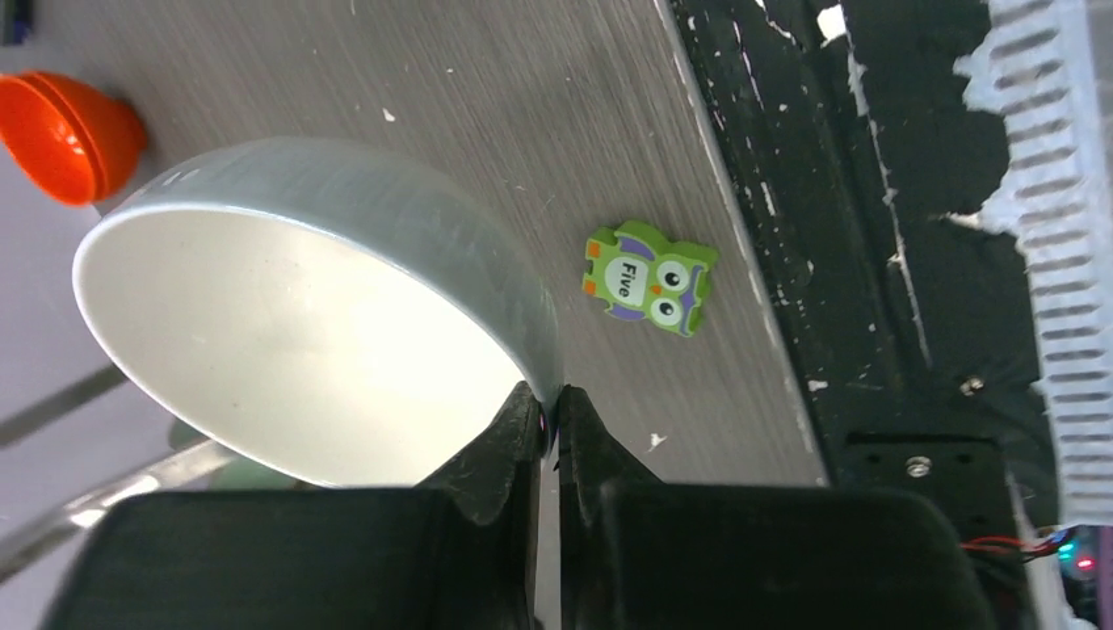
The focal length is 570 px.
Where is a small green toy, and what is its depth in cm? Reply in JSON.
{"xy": [647, 274], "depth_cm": 30.8}
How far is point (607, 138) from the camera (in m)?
0.301
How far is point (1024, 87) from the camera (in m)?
0.206
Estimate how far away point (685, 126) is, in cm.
27.8
